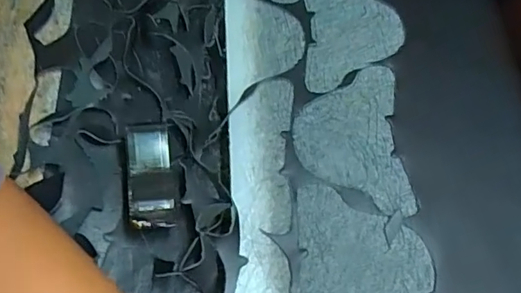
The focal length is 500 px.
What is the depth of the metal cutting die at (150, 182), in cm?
38.8
